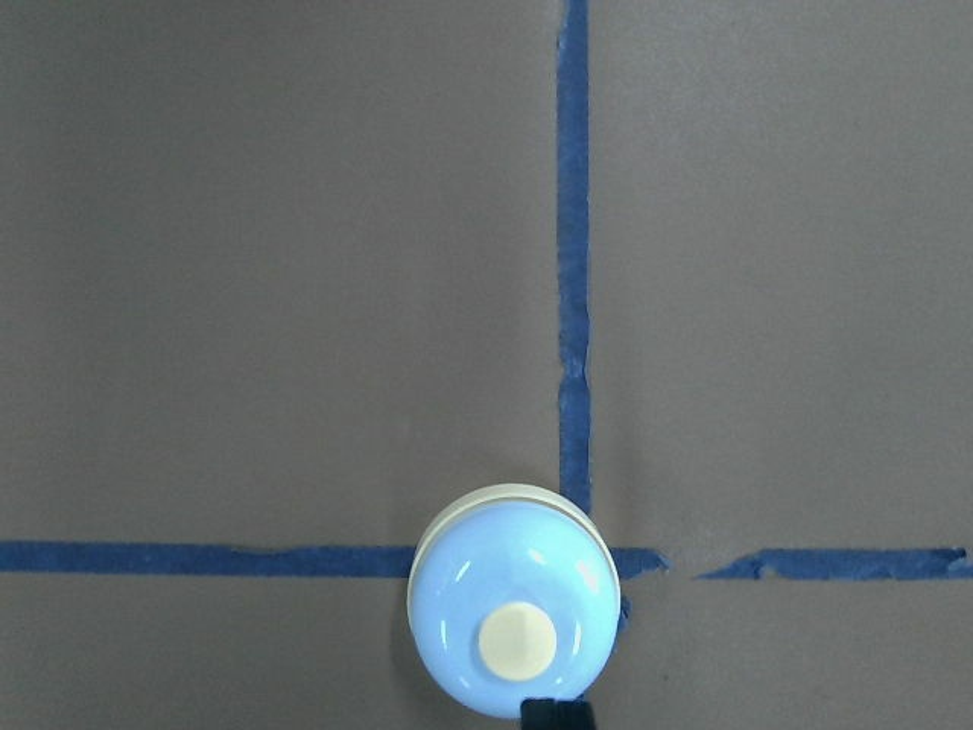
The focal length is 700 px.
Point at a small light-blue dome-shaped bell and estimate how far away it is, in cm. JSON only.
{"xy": [517, 624], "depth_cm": 18.0}
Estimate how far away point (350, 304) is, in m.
0.223
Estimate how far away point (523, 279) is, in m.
0.222
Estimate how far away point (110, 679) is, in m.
0.223
